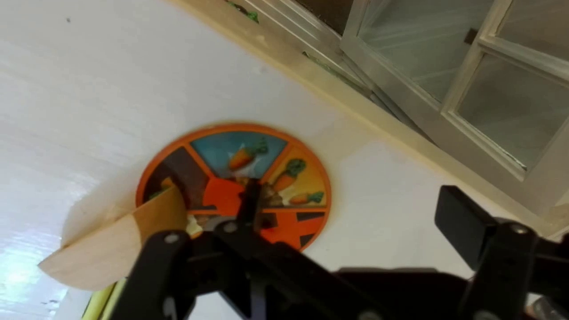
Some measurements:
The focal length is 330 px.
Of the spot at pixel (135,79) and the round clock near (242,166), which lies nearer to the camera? the spot at pixel (135,79)
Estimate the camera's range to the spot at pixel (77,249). 14.1 cm
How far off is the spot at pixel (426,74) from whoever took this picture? 69.6 cm
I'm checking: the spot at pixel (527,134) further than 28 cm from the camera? yes
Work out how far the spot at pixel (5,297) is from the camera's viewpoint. 18.1 cm
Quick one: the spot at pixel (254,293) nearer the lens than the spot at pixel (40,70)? yes
